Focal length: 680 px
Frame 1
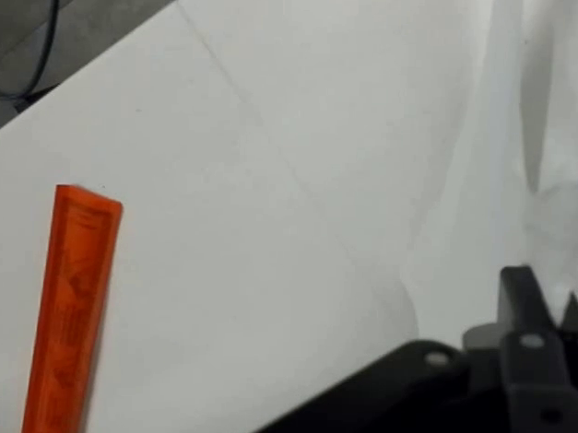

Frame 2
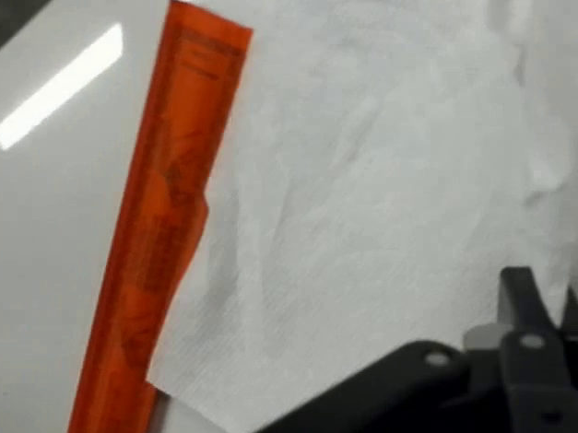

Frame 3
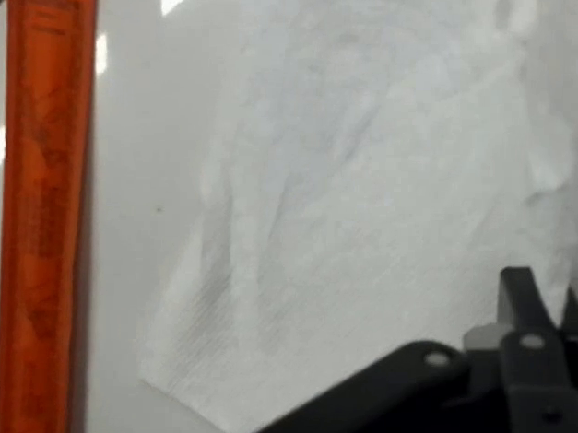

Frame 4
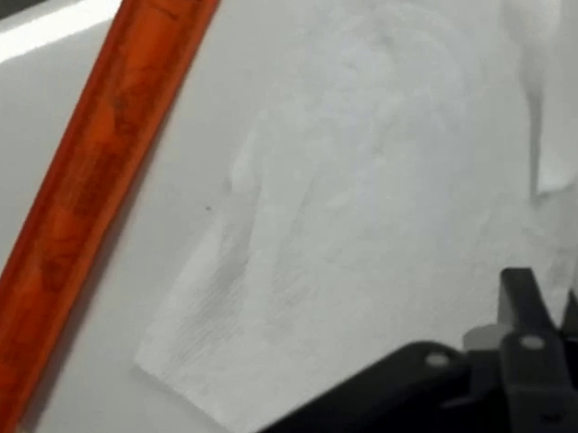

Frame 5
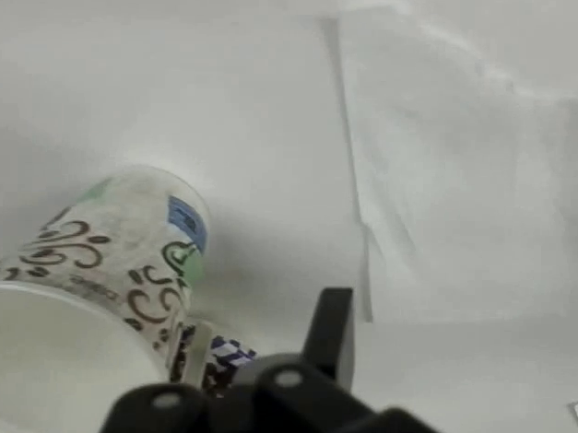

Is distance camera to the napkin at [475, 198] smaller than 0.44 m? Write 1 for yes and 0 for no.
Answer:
1
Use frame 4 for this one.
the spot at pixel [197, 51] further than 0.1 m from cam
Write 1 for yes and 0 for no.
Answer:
1
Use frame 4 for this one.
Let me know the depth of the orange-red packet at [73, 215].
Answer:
0.247 m.
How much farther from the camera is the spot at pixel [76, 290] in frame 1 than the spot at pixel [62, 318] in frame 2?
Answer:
0.086 m.
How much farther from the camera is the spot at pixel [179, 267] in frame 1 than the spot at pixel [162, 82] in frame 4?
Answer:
0.097 m.
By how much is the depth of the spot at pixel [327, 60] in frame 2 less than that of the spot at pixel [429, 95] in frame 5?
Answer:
0.121 m.
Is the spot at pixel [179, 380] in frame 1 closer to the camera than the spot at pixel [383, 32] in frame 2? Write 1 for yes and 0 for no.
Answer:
0
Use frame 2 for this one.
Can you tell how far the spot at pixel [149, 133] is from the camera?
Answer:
0.217 m.
